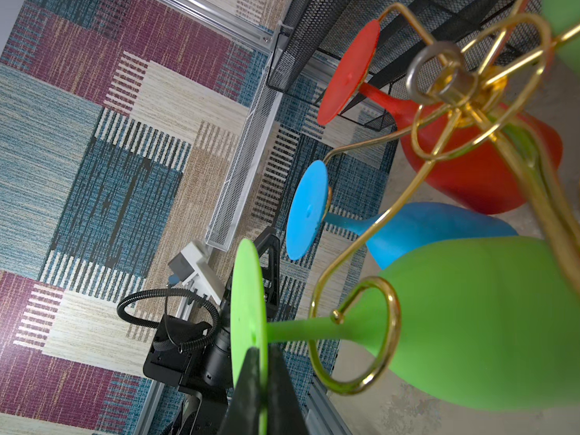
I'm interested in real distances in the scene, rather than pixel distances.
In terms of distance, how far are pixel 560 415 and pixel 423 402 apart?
17.2 cm

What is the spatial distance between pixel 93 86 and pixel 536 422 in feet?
2.99

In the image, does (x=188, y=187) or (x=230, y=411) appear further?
(x=188, y=187)

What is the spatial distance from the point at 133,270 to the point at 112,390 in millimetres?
266

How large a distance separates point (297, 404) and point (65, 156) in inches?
28.27

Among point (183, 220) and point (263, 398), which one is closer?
point (263, 398)

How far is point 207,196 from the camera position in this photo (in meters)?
0.65

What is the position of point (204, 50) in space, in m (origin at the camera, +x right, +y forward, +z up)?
(-0.217, 0.640, 0.394)

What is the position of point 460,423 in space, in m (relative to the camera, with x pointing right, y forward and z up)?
(0.229, 0.390, -0.264)

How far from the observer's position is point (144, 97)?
59.6cm

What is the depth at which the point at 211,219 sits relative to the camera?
65.0cm

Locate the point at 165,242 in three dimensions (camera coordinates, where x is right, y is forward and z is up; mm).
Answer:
(-306, 616, -56)

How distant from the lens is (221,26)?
63.9cm

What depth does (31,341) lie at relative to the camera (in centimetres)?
52.8

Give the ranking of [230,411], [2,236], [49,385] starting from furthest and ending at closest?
1. [49,385]
2. [2,236]
3. [230,411]

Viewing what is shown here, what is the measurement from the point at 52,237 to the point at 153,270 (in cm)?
22.8

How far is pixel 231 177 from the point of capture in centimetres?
62.7

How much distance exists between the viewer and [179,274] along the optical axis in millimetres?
336

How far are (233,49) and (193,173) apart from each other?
0.32 m

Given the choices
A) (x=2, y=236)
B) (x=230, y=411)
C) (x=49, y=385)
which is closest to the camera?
(x=230, y=411)

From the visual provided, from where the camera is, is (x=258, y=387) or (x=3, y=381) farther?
(x=3, y=381)

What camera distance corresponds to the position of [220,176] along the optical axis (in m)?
0.66

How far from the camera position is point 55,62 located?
535 mm
